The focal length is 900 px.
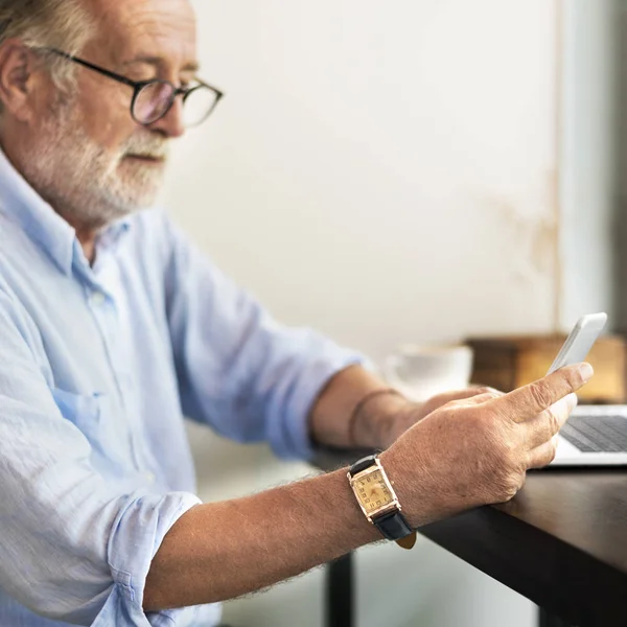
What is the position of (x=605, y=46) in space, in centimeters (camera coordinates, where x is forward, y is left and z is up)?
(193, -63, 57)

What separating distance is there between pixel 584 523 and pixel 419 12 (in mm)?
1234

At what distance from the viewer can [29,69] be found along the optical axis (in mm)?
1200

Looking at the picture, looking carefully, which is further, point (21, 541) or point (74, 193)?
point (74, 193)

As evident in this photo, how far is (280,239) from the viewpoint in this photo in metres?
1.70

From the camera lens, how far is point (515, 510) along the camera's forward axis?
0.84 meters

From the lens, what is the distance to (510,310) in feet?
6.23

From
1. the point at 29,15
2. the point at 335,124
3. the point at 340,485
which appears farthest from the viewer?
the point at 335,124

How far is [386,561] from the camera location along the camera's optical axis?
5.91 ft

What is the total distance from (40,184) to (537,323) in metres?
1.12

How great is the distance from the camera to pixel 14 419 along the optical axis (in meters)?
0.90

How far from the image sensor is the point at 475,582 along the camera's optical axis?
186 centimetres

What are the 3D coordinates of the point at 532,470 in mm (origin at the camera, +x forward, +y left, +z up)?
(989, -240, -173)

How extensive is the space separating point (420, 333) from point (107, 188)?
808 millimetres

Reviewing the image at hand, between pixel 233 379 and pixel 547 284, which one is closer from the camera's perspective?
pixel 233 379

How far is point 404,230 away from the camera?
1.79m

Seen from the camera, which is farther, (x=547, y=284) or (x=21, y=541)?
(x=547, y=284)

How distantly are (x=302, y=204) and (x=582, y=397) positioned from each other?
0.65 metres

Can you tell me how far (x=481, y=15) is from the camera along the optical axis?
1817mm

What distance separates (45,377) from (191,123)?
0.68 m

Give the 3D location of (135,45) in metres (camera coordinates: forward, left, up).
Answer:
(1.21, 0.24, 0.36)

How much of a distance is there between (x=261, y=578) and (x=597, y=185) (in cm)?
138

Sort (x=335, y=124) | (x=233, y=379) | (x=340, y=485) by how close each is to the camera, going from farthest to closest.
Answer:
(x=335, y=124) → (x=233, y=379) → (x=340, y=485)
